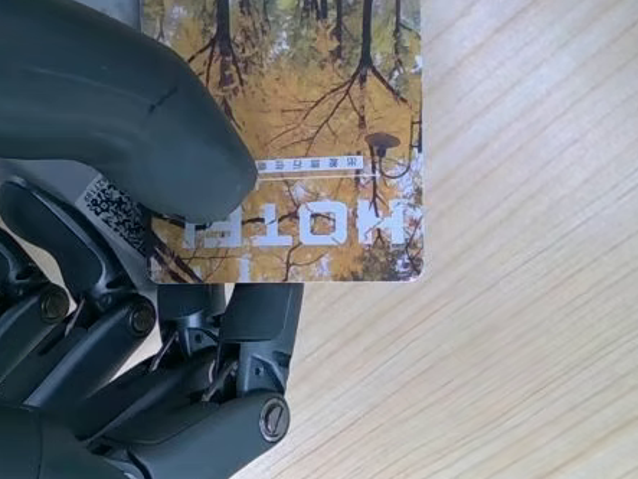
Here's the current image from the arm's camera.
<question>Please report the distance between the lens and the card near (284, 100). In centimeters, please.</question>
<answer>about 13.8 centimeters</answer>
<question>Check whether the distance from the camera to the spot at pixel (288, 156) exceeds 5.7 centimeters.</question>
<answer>yes</answer>
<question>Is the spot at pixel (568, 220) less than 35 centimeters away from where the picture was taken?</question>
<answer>yes</answer>
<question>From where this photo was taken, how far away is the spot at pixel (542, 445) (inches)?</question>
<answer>about 8.4 inches</answer>
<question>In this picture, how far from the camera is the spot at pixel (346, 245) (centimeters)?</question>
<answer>about 13.9 centimeters</answer>
